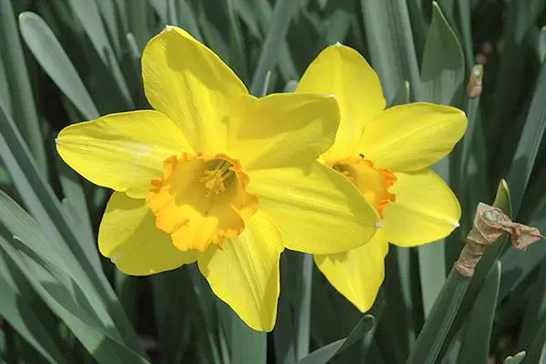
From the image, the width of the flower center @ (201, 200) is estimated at 34 mm.
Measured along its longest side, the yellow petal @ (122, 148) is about 39 mm.
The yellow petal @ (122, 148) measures 24 mm across.
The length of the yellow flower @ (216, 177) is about 92 mm.
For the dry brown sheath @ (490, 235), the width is 17 mm.
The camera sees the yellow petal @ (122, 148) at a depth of 332 mm.
